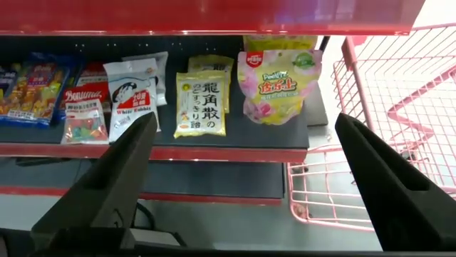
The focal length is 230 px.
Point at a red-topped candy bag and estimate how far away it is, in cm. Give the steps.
Position in the image: (84, 131)
Opposite edges: (84, 85), (84, 143)
Size in pixels = 143 − 85 = 58 px
True size ≈ 16.0 cm
Distance from the camera = focal length × true size ÷ size in pixels = 230 × 16.0 ÷ 58 = 63.4 cm
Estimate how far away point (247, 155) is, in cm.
59.9
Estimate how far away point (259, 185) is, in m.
0.943
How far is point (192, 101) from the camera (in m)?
0.608
